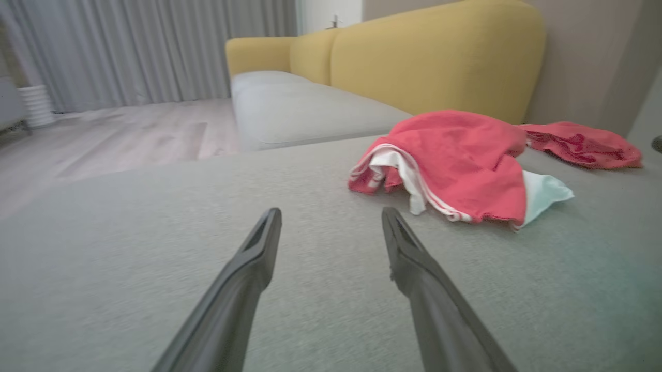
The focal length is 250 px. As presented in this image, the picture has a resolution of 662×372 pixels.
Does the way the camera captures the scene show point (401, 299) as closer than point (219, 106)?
Yes

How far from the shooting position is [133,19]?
2.72 metres

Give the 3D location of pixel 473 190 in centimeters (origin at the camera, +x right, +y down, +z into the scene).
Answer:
(15.1, -0.7, 26.5)

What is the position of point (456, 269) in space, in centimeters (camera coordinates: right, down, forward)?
(10.7, 6.2, 21.3)

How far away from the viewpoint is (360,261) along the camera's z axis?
21.8 centimetres

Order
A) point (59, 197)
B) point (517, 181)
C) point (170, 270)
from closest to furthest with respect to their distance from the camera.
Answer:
1. point (170, 270)
2. point (517, 181)
3. point (59, 197)

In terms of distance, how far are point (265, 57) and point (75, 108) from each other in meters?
2.45

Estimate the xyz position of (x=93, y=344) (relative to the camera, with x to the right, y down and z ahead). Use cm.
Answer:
(-15.9, 9.9, 15.9)

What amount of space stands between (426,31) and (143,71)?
139.03 inches

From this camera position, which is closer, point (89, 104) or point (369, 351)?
point (369, 351)

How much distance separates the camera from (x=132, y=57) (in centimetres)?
287.8

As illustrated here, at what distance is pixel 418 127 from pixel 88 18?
4.03 m

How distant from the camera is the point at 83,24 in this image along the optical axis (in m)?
2.58

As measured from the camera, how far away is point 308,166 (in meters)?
0.37

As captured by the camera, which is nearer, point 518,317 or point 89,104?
point 518,317

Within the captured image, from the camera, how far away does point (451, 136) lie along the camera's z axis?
1.035ft

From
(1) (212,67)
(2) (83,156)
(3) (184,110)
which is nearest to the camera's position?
(2) (83,156)

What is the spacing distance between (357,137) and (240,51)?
244.2 cm

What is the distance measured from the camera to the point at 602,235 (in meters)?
0.25

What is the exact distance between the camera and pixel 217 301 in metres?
0.07

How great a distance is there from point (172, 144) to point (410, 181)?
1.92m

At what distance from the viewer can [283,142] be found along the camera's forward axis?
2.119 feet

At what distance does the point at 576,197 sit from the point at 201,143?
1.89 metres
